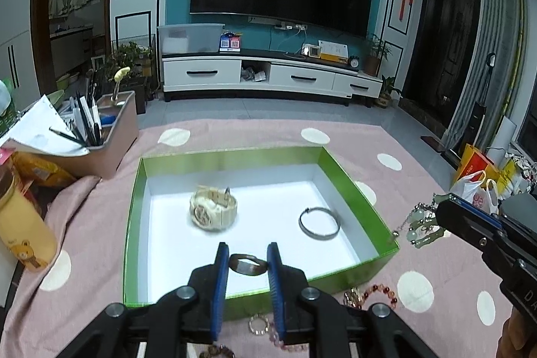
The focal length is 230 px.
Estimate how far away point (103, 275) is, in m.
0.232
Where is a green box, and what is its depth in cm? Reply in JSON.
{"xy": [188, 165], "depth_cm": 31.7}
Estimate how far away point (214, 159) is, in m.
0.321
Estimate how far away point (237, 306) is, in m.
0.184
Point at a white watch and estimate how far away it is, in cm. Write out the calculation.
Pixel: (213, 208)
Edge pixels: (190, 207), (236, 209)
Size in pixels = √((236 - 190)² + (209 - 207)²) = 46 px
Actual size ≈ 5.9 cm
Depth = focal length · actual size / size in pixels = 230 · 5.9 / 46 = 29.5 cm
